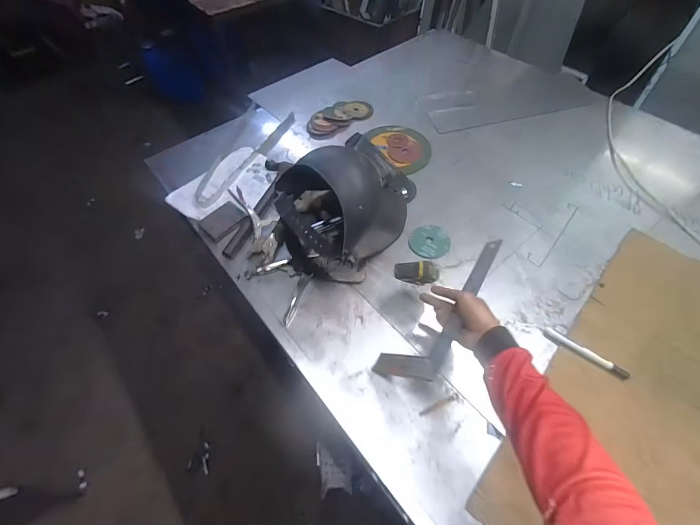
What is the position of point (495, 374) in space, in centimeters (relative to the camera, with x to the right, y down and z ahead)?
(18.4, 14.2, 42.8)

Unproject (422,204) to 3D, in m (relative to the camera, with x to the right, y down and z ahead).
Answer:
(0.182, -0.146, 0.851)

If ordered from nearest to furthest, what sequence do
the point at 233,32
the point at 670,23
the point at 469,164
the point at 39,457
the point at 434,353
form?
1. the point at 434,353
2. the point at 469,164
3. the point at 670,23
4. the point at 39,457
5. the point at 233,32

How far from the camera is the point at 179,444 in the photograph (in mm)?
1282

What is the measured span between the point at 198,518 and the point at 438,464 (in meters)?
1.08

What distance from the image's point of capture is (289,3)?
1.78m

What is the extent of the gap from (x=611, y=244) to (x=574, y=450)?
621 millimetres

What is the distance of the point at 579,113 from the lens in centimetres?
100.3

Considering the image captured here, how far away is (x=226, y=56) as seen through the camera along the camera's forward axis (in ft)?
6.26

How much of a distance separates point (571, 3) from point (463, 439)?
160.6cm

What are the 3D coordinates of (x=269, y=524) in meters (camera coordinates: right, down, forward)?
(-0.284, 0.918, 1.184)

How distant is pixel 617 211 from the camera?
0.81 meters

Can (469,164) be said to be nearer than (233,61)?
Yes

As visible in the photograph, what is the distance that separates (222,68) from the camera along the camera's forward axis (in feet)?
6.44

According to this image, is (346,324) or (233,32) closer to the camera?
(346,324)

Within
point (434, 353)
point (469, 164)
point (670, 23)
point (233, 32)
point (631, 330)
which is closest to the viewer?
point (434, 353)

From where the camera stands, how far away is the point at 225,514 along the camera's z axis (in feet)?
3.91

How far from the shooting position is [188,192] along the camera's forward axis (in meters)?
0.88

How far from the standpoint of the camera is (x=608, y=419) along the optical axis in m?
0.55

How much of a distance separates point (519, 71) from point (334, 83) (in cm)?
62.7

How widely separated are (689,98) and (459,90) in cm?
76.6

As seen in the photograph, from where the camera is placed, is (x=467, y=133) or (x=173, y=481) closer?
(x=467, y=133)

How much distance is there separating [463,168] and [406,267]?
43.7cm
